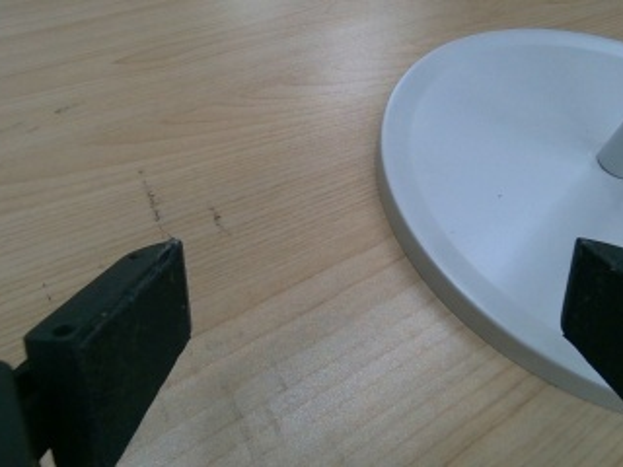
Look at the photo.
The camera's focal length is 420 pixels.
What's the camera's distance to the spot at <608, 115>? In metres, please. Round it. Roughly 0.20 m.
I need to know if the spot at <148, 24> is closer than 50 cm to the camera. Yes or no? Yes.
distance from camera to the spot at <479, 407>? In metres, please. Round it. Roughly 0.13 m.
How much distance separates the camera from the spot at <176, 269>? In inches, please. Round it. Roughly 3 in.
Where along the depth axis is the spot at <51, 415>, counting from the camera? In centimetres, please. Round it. Roughly 6 cm.
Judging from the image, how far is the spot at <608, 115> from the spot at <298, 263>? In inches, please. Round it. Roughly 7 in.
